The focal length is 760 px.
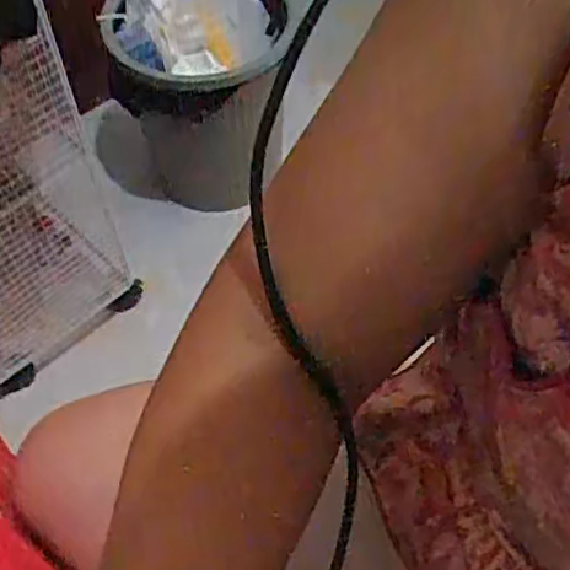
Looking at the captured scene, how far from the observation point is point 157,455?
0.339m

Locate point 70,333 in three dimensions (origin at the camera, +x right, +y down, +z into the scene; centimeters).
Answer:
(-29.6, 6.7, 103.1)

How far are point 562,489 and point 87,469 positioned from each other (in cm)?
43.4

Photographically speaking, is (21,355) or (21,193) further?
(21,355)

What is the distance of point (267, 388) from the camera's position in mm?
344

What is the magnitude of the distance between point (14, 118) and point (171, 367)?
20.71 inches

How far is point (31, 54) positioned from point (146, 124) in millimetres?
364

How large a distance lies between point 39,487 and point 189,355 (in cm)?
32.7

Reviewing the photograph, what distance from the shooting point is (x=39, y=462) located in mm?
599

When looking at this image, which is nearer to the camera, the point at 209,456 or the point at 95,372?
the point at 209,456

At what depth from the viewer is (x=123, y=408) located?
0.621 m

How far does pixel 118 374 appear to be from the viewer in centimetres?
113.7

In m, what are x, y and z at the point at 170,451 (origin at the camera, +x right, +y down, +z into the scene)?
(-0.052, 0.076, 0.340)

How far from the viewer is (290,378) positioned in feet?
1.137

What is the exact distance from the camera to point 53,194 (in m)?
0.882

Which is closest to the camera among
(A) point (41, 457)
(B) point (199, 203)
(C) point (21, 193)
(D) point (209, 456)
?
(D) point (209, 456)

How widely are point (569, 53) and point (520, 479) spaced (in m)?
0.151

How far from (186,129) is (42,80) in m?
0.342

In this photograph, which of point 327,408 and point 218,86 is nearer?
point 327,408

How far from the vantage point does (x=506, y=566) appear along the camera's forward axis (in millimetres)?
368

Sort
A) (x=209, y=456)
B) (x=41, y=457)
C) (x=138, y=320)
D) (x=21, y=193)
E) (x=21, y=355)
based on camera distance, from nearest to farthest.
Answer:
(x=209, y=456) → (x=41, y=457) → (x=21, y=193) → (x=21, y=355) → (x=138, y=320)

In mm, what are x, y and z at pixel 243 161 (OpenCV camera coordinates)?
(-66, -194, 1214)

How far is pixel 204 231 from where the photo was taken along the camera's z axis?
1.144 m
